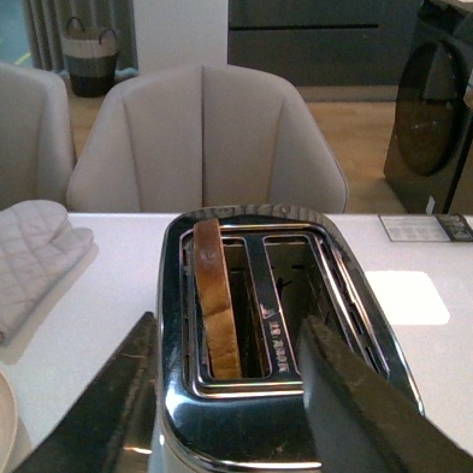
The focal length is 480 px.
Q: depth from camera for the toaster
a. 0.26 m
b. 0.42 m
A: a
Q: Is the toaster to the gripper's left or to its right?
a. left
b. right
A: b
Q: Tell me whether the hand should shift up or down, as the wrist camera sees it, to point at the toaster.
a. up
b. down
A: b
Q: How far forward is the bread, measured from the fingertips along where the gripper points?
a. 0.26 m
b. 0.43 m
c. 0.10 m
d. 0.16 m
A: d
